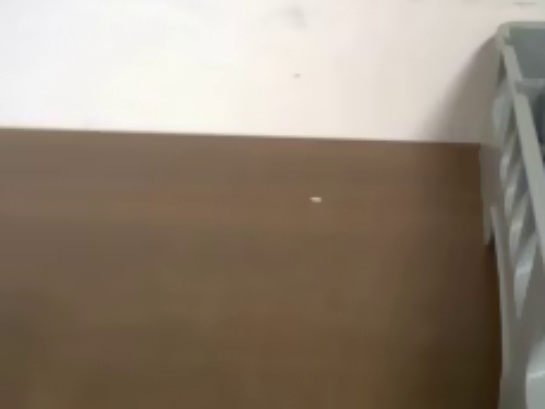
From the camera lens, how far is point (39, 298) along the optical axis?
45.1 centimetres

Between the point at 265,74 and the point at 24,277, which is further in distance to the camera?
the point at 265,74

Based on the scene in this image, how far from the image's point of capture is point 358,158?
0.59 m

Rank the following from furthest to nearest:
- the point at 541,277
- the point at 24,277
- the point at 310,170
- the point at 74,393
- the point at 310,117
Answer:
1. the point at 310,117
2. the point at 310,170
3. the point at 24,277
4. the point at 74,393
5. the point at 541,277

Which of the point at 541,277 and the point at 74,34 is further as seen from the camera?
the point at 74,34

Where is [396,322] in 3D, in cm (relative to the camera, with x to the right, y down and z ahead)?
(6.6, 6.2, 40.4)

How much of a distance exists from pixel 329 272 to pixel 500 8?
9.78 inches

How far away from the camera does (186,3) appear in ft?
1.96

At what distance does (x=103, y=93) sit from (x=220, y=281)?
252 mm

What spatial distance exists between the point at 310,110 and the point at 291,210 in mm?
125

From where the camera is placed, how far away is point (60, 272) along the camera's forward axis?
0.47 m

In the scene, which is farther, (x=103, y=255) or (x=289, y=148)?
(x=289, y=148)

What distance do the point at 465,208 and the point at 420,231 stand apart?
4.4 centimetres

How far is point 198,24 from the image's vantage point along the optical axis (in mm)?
604

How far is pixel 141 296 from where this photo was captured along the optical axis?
44.6 centimetres

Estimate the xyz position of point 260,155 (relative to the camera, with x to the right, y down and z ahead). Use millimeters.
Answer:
(-6, -37, 601)

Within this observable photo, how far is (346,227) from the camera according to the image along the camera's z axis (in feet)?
1.63

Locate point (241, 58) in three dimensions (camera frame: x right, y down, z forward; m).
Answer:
(-0.020, -0.111, 0.609)

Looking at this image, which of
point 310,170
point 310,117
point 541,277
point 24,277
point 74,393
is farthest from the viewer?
point 310,117

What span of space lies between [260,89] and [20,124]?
19.8 cm

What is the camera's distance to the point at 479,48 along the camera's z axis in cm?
56.9

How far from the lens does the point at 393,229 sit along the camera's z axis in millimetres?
493

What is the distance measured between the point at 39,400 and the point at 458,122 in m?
0.37
